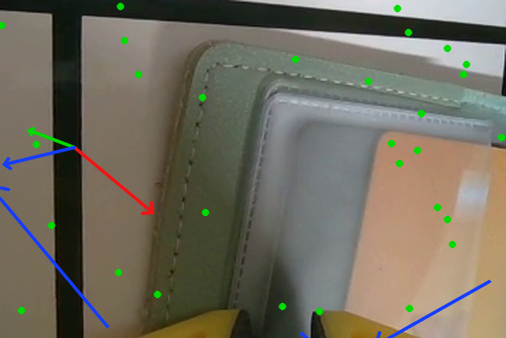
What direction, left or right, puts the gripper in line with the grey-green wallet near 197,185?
Left.
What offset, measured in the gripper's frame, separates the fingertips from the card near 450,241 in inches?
1.4 inches to the right, 0.1 inches up, 0.9 inches forward.
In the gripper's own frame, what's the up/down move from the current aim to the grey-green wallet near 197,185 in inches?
1.0 inches up.
